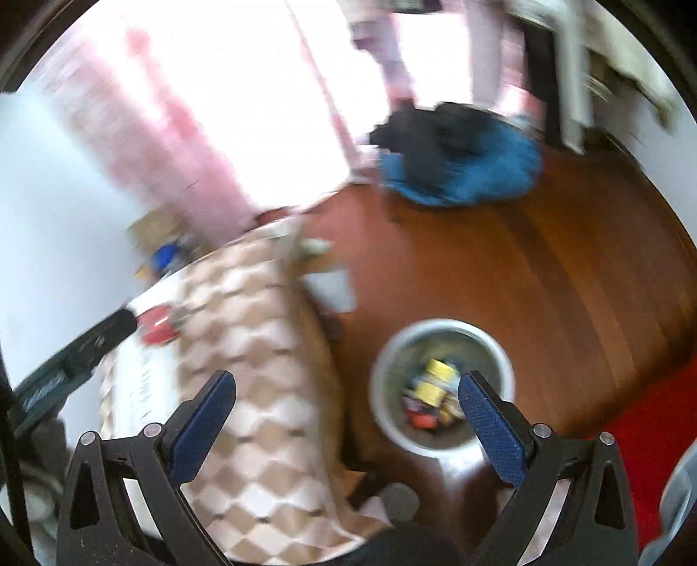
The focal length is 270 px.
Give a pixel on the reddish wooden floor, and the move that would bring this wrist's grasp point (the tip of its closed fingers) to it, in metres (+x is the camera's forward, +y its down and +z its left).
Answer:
[544, 270], offset (0.581, -0.120, -0.656)

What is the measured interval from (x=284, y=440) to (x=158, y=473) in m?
0.301

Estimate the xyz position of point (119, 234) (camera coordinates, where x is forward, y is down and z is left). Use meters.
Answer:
(0.931, -0.293, 1.100)

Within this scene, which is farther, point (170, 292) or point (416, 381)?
point (416, 381)

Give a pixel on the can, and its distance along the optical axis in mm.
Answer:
(158, 327), 392 mm

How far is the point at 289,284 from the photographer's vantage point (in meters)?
0.513

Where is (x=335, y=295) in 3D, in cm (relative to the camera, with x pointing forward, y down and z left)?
(75.5, 0.2, 3.0)

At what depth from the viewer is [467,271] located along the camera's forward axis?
0.796 meters

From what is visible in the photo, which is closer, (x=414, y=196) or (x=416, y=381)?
(x=416, y=381)

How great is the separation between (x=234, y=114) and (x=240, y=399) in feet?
2.746

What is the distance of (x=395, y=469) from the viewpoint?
0.605m

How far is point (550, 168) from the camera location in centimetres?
86.2

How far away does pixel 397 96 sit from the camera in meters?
0.765

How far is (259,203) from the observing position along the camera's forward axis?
1138mm

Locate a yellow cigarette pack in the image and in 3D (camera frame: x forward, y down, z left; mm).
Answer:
(433, 379), at (597, 201, -208)

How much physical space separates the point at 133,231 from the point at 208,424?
1409 mm

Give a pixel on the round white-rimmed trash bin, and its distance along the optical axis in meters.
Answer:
[439, 331], 0.483 meters

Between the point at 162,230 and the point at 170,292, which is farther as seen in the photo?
the point at 162,230

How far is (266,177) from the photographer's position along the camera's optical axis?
1032 mm

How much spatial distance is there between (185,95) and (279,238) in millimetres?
669

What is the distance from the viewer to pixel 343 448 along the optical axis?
2.199ft
